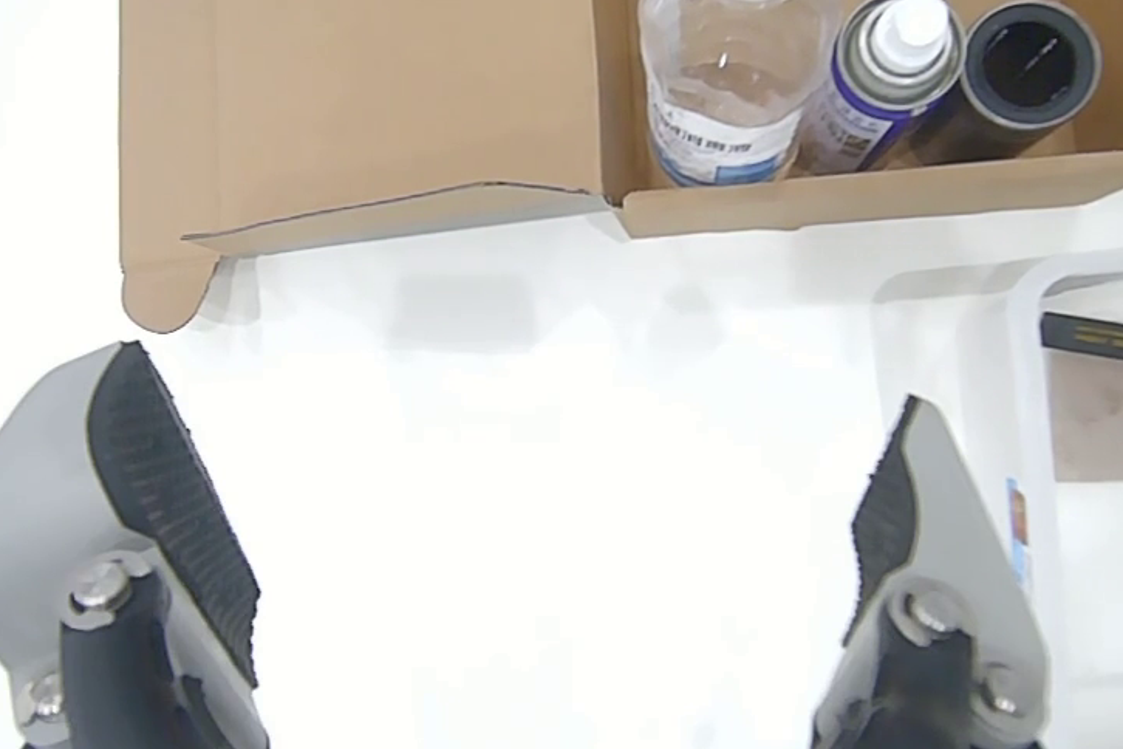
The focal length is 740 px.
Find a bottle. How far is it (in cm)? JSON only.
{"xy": [743, 8], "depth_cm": 20.7}
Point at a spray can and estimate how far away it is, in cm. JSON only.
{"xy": [894, 64], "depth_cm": 24.8}
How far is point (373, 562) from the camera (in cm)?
39.2
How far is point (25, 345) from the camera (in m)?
0.43
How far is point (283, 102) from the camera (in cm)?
36.6
